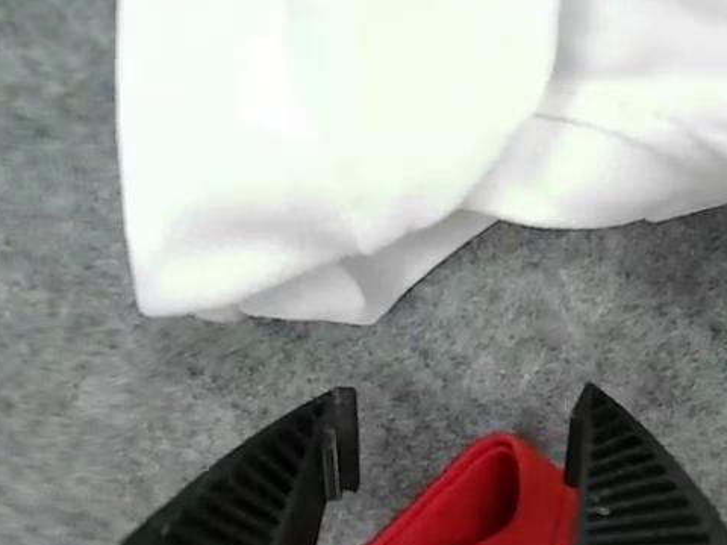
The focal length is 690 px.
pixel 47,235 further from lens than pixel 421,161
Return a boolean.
True

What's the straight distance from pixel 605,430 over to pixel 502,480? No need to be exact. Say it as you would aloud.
Four centimetres

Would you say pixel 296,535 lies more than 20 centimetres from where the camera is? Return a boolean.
False

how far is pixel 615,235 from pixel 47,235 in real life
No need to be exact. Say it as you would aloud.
Eleven centimetres

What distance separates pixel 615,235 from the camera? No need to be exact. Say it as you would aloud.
Fourteen centimetres

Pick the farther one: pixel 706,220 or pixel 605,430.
Pixel 706,220

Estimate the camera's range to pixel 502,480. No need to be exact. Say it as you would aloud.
Fourteen centimetres

